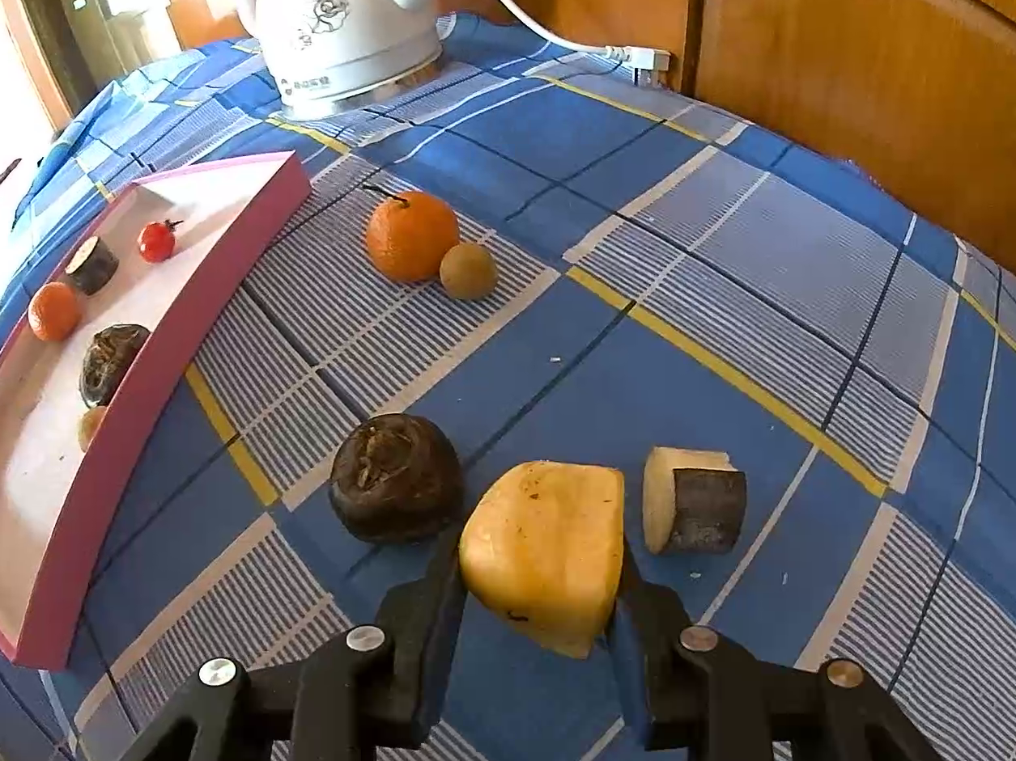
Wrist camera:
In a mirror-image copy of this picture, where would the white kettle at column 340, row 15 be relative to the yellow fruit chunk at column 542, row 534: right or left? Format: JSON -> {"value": "right"}
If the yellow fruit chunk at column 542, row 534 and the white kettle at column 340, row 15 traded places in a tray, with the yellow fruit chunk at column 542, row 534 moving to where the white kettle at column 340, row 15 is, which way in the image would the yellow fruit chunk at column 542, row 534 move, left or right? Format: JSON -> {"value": "left"}
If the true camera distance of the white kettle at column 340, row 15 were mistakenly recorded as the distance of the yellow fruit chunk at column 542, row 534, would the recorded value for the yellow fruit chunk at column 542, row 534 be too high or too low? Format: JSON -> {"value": "too high"}
